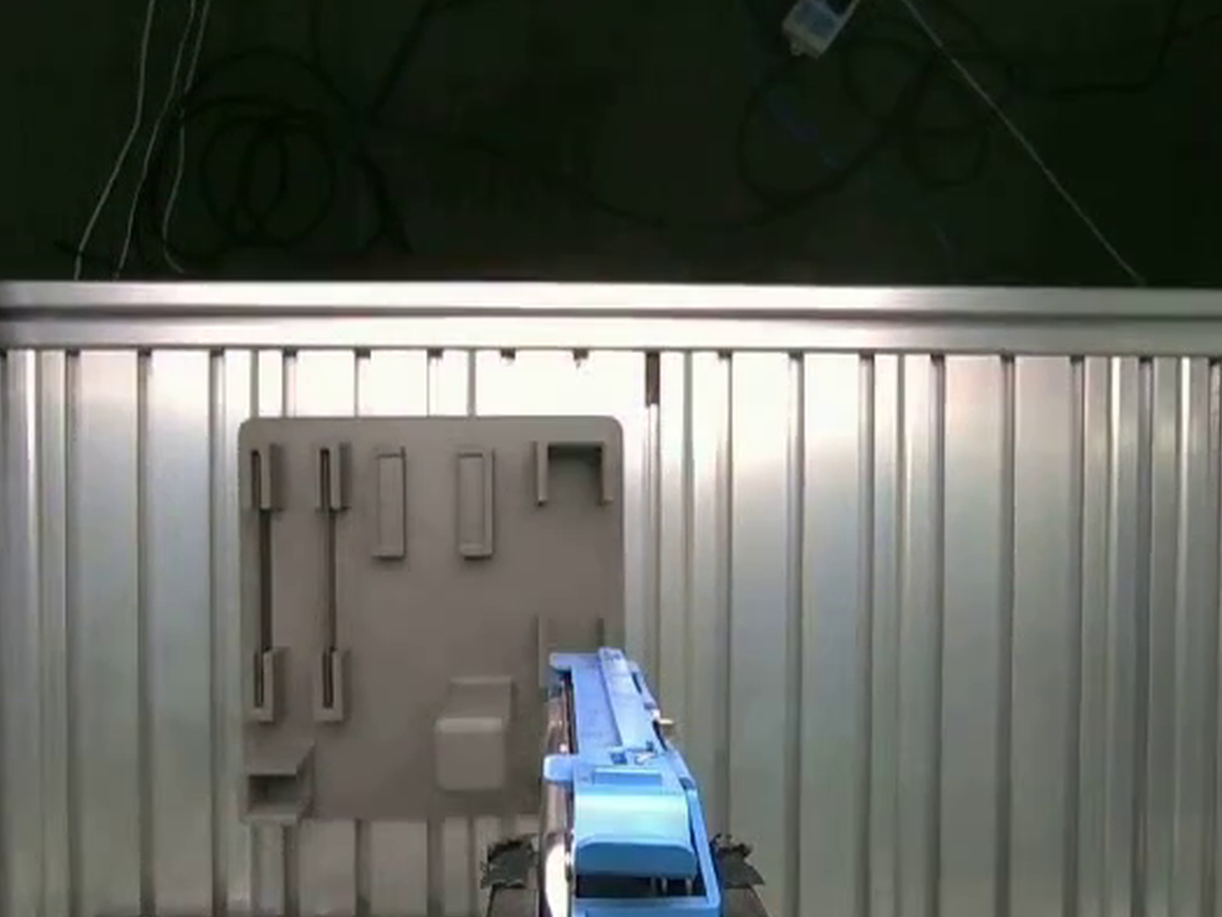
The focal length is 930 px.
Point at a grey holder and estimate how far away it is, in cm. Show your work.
Position in the image: (425, 556)
Endpoints: (430, 419), (435, 818)
Span in the image = √((435 − 430)² + (818 − 419)²) = 399 px
Actual span ≈ 21.6 cm
Distance from the camera = focal length × actual span / span in the image = 930 × 21.6 / 399 = 50.3 cm
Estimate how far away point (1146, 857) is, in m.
0.52
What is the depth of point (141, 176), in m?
1.34
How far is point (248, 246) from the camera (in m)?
1.33
